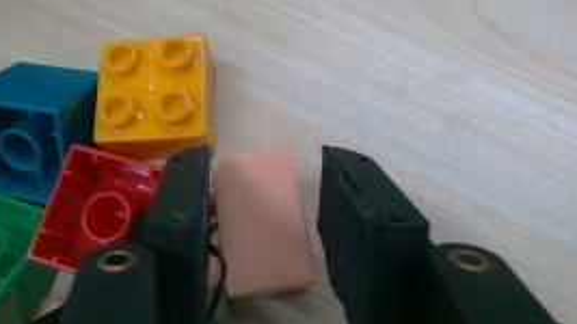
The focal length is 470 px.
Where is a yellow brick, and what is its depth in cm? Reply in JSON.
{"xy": [154, 93], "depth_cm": 13.1}
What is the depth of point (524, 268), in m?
0.12
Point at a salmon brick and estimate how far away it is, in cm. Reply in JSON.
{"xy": [262, 219], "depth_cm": 9.4}
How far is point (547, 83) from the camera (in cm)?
13.8
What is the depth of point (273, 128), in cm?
14.4
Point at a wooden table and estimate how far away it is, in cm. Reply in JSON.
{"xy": [528, 24], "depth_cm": 14.4}
